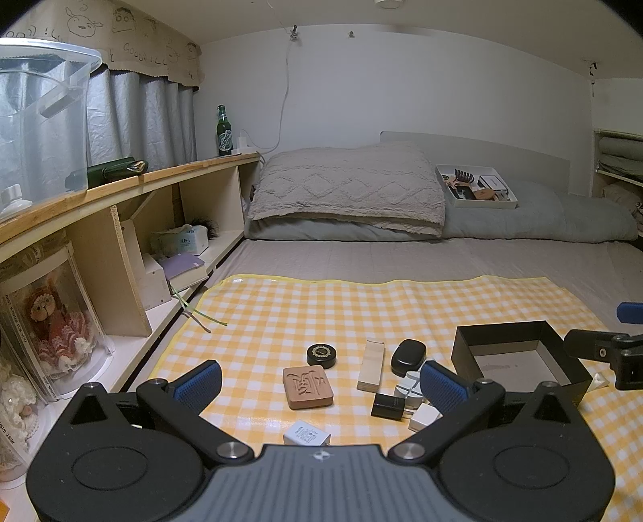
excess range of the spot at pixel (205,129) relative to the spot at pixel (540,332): 0.779 m
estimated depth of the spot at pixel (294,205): 1.010 m
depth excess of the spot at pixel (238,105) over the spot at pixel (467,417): 1.120 m
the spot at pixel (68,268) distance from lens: 0.355 m
